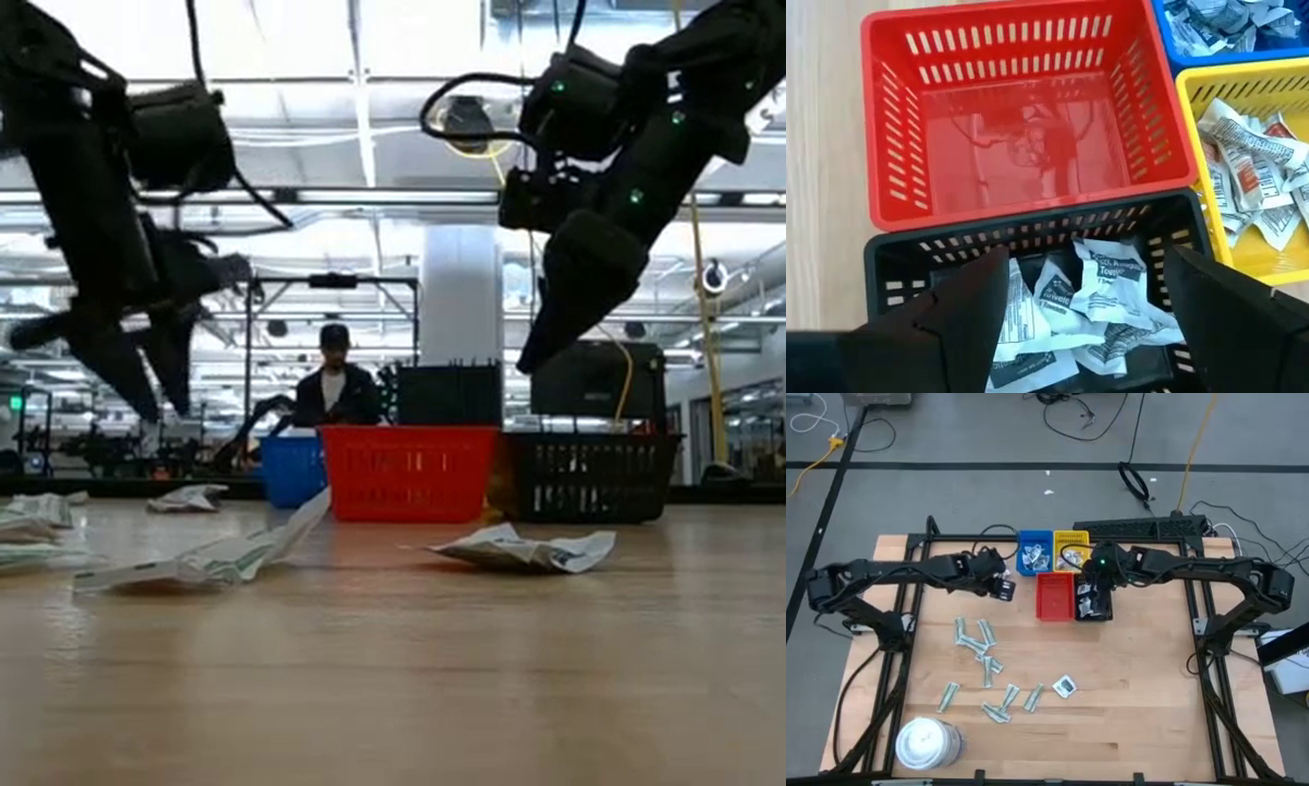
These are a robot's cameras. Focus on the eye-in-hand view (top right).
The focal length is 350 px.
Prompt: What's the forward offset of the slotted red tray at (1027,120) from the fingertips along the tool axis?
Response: 13.6 cm

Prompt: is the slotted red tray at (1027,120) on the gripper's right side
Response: nope

